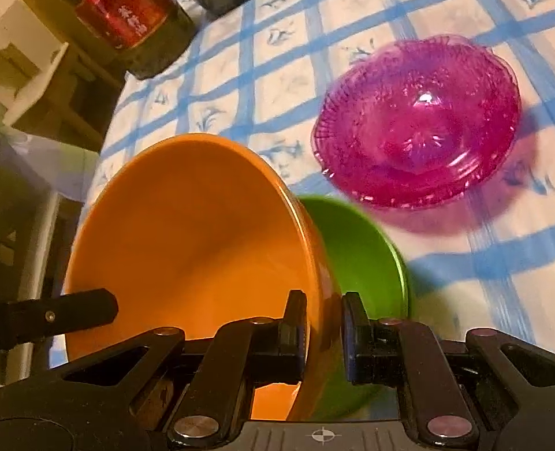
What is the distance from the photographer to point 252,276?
0.196 metres

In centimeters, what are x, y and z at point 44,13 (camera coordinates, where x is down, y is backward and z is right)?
(-90.9, -154.7, -106.6)

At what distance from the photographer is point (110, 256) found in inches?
7.68

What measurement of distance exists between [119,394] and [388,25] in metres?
0.519

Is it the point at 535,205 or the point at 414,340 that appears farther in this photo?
the point at 535,205

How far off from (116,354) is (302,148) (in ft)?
1.269

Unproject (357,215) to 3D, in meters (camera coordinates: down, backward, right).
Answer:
(-0.006, -0.253, 0.047)

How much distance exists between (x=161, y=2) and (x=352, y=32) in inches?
14.98

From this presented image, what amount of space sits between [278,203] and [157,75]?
2.190ft

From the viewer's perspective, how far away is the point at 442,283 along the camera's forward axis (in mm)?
300

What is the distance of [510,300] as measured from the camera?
0.873ft

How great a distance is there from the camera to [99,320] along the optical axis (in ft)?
0.589

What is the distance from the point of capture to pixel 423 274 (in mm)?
313

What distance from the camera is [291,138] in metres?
0.469

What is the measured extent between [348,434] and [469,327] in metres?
0.256

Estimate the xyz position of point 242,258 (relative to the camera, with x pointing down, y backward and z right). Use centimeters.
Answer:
(1.5, -19.9, -1.6)

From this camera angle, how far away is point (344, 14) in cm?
53.1

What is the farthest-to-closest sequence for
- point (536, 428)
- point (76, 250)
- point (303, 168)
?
1. point (303, 168)
2. point (76, 250)
3. point (536, 428)

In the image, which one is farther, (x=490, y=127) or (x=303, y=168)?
(x=303, y=168)

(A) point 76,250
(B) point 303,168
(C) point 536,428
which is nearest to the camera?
(C) point 536,428

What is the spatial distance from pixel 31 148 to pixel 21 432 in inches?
43.55

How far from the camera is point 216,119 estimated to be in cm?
54.6

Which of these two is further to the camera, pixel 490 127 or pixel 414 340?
pixel 490 127
